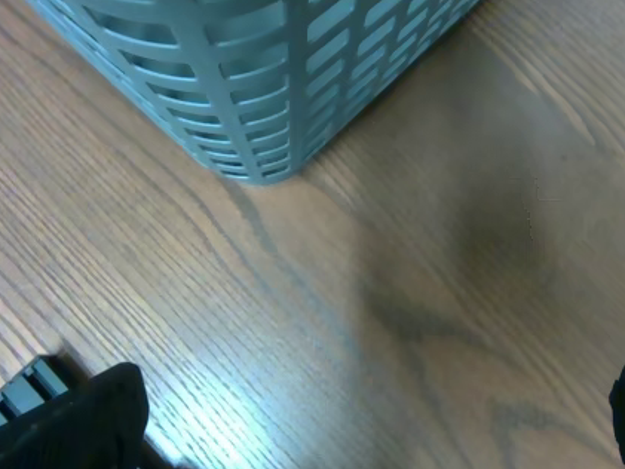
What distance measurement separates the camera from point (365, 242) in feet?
1.131

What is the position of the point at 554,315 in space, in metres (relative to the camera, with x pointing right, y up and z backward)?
(0.174, -0.059, -0.329)

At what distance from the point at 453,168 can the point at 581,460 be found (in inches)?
8.75

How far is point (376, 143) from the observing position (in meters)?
0.364

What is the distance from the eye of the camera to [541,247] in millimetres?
341

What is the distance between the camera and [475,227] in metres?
0.346

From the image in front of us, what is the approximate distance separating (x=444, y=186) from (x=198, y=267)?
18.7 centimetres

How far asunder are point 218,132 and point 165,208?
0.138m

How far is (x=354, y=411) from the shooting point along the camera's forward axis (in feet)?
1.039

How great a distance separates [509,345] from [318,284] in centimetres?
14.1

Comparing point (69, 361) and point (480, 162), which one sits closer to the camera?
point (69, 361)

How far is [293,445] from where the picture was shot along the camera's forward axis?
1.026 feet

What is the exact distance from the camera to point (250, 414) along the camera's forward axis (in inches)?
12.53

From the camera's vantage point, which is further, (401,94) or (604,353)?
(401,94)

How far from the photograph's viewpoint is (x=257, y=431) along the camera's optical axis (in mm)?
315

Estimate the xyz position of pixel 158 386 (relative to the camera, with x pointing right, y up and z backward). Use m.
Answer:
(-0.097, -0.097, -0.324)

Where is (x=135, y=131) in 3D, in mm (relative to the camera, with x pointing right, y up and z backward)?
(-126, 75, -367)

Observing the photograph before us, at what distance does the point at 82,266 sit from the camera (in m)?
0.344

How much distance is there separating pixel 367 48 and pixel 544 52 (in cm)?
23.6

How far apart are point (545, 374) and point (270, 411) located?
0.188m
